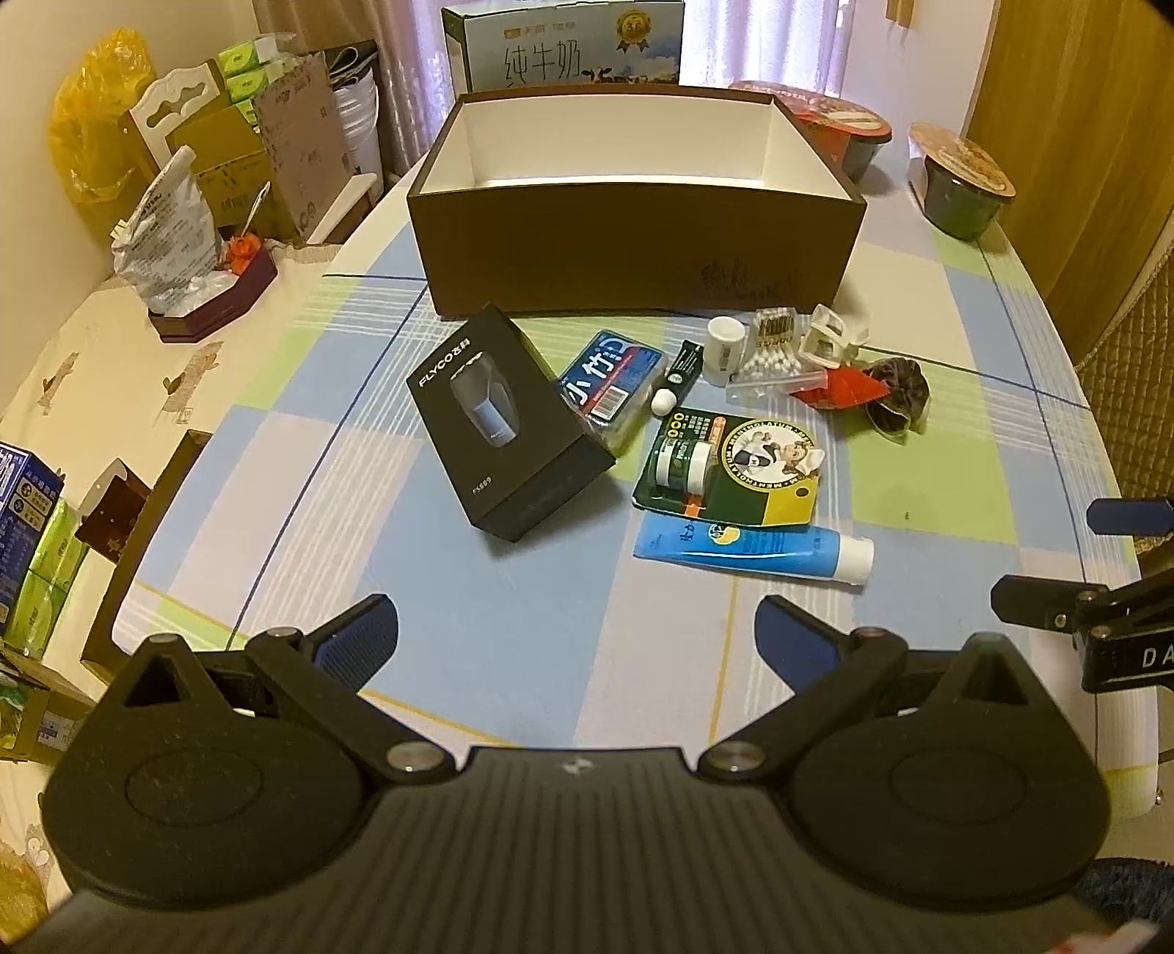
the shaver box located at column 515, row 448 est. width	7.9 cm
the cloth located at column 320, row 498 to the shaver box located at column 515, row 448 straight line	15.4 cm
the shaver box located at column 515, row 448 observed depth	28.9 cm
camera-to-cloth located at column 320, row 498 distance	34.2 cm
